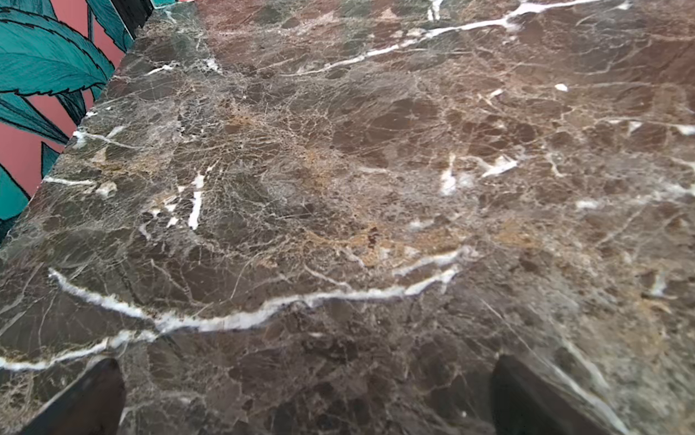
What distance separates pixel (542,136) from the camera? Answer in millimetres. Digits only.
222
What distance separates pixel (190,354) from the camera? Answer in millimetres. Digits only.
179
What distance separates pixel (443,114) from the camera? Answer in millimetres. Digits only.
239
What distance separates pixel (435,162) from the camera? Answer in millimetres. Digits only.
221
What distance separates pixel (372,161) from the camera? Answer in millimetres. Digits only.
226
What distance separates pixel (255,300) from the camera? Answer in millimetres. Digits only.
190
